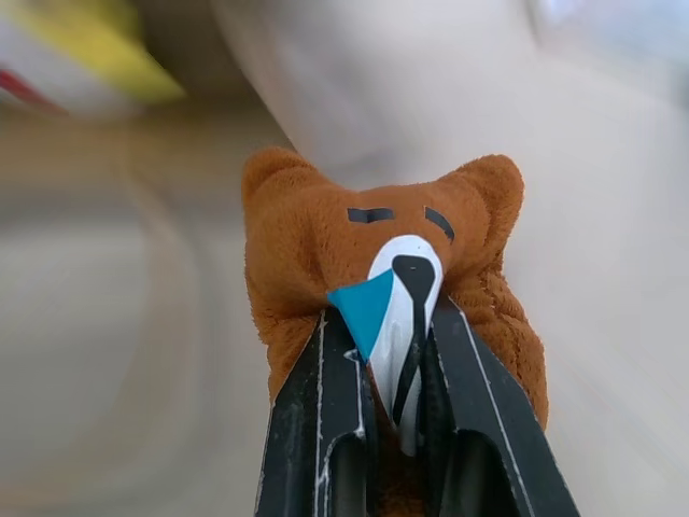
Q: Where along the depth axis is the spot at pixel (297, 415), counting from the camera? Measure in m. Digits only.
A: 0.062
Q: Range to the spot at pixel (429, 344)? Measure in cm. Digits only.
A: 7.2
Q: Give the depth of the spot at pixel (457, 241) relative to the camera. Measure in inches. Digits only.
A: 3.5
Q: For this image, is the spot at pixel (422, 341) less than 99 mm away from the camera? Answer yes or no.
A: yes
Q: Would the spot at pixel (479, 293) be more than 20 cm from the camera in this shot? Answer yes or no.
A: no
